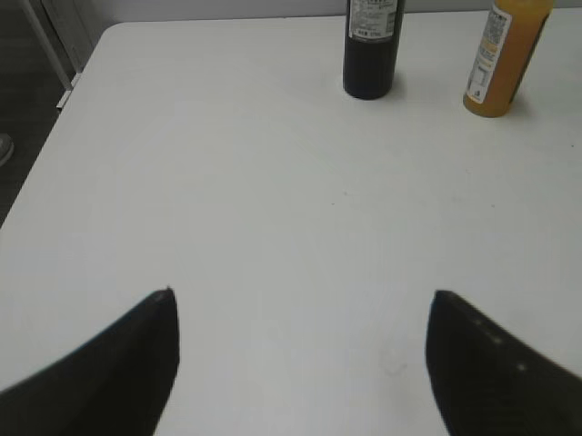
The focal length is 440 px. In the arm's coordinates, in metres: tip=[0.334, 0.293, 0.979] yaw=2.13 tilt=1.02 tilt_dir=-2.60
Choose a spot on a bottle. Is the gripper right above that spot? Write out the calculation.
Bottle: at (516, 22)
Spot straight below the gripper: below the image
Offset right in the image ≈ 0.187 m
Offset up in the image ≈ 0.314 m
Image right, in the arm's axes = (cos(yaw), sin(yaw)) = (cos(2.13), sin(2.13)) = (-0.531, 0.848)
Image up, in the arm's axes = (-sin(yaw), cos(yaw)) = (-0.848, -0.531)
Move = offset right · image right + offset up · image up = 0.187 · (-0.531, 0.848) + 0.314 · (-0.848, -0.531) = (-0.366, -0.008) m
Target = tip + move = (0.334, 0.293) + (-0.366, -0.008) = (-0.032, 0.285) m
Distance to move = √((-0.366)² + (-0.008)²) = 0.366 m
Lined up (within 0.02 m)? 0.366 ≥ 0.02, so no
